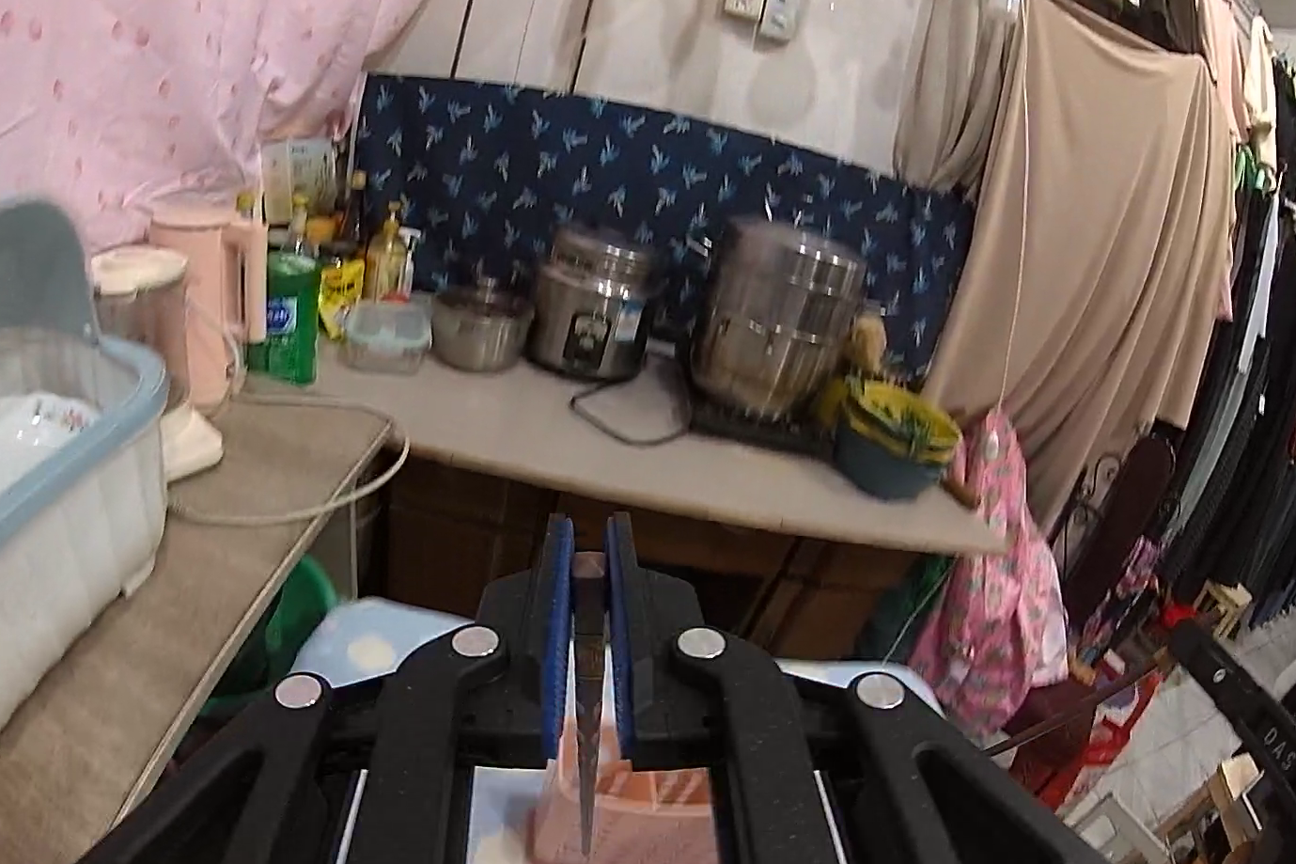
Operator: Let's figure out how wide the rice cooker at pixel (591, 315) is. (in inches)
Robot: 8.3 in
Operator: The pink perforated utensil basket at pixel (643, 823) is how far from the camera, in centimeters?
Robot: 27.0 cm
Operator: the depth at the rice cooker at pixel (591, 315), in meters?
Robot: 1.009 m
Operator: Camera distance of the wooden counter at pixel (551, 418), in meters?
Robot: 0.918 m
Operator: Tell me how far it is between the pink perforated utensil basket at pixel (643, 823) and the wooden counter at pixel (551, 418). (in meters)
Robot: 0.685 m
